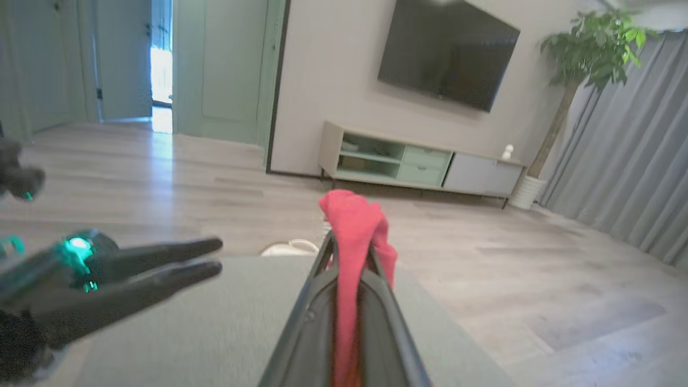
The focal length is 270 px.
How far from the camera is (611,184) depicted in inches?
105.90

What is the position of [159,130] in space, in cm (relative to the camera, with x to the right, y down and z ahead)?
(-201.7, -93.7, 285.9)

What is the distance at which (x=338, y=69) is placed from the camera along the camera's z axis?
6.482 feet

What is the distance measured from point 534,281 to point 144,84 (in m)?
4.192

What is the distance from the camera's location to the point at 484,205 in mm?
2680

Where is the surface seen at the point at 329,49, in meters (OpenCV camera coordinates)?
(-0.107, -1.204, 1.897)

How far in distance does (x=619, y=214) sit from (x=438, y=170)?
2124mm

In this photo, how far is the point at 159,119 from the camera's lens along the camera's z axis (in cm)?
332.1

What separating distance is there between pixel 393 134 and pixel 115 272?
2370mm

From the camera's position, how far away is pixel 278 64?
1813 mm

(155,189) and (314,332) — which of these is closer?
(314,332)

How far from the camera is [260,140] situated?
117.20 inches

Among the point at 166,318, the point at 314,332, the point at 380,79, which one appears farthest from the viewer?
the point at 380,79

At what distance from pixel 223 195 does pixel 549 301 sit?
1.847m

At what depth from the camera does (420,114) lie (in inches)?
92.11

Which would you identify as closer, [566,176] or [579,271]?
[579,271]

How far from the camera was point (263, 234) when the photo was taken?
1.281 m

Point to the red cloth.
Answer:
(351,225)
